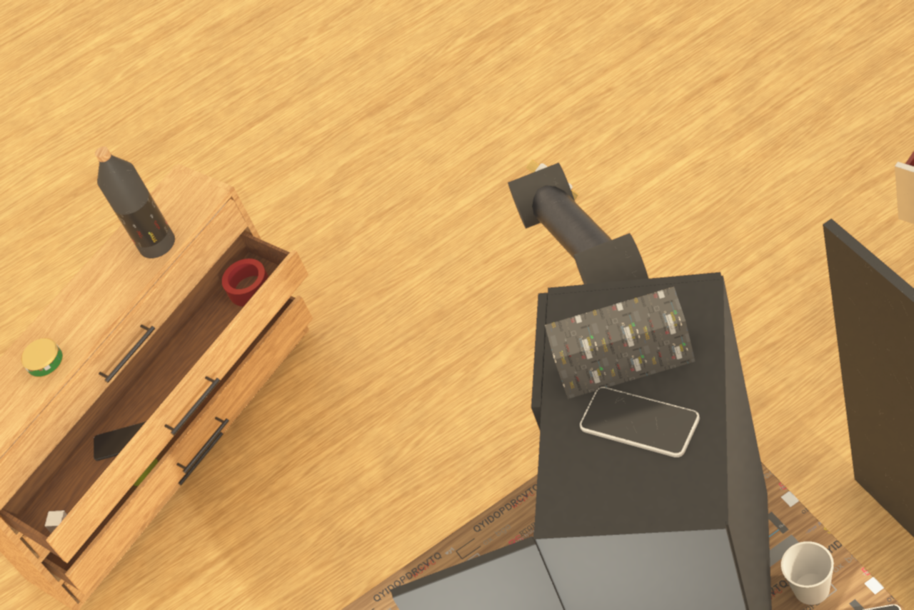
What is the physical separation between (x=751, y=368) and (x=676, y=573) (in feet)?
5.65

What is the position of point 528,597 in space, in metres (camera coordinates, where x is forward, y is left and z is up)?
(2.293, -0.096, -0.396)

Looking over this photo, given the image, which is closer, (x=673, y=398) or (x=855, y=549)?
(x=673, y=398)

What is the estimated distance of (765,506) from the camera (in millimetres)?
2783

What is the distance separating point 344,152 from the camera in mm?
4673

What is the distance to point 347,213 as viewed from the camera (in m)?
4.53

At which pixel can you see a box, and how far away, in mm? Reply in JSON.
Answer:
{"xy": [620, 343], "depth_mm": 2253}

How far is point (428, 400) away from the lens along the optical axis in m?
4.09

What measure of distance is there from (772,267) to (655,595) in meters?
1.90

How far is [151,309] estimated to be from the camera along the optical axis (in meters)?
3.79

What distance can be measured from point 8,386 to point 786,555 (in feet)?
5.96

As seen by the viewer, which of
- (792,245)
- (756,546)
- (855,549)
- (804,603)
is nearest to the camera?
(756,546)

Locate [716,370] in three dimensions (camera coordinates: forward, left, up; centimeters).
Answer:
(229.5, -35.2, -8.9)

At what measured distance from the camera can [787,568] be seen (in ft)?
8.84

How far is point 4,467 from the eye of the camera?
3591mm

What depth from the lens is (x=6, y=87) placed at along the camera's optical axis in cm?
521.3

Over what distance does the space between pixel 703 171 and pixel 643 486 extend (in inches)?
86.95

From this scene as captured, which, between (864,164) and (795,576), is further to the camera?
(864,164)
